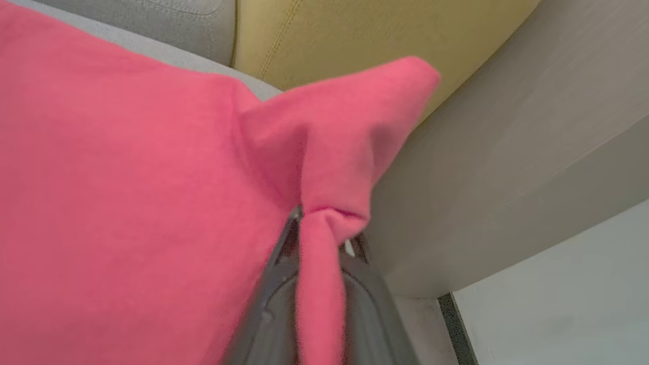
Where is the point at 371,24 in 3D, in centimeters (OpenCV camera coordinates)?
(5.4, -18.1, 39.2)

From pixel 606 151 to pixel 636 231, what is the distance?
0.821 ft

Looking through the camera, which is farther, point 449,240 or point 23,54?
point 449,240

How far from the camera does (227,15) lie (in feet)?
1.557

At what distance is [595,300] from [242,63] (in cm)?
66.7

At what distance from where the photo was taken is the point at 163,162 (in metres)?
0.116

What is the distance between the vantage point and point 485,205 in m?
0.467

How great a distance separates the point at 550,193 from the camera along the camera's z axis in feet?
1.430

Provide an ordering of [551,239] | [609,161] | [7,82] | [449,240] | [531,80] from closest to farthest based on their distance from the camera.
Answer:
[7,82], [609,161], [531,80], [449,240], [551,239]

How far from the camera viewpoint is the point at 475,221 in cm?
47.7

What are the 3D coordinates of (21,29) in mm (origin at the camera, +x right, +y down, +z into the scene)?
(-125, -63, 133)

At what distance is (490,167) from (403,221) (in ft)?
0.572

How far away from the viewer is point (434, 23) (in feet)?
1.317

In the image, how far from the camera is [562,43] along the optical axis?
1.368 feet

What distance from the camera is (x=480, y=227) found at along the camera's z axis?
0.491m

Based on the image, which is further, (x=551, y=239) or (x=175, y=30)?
(x=551, y=239)

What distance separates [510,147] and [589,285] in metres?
0.316

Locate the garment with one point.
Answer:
[81, 200]
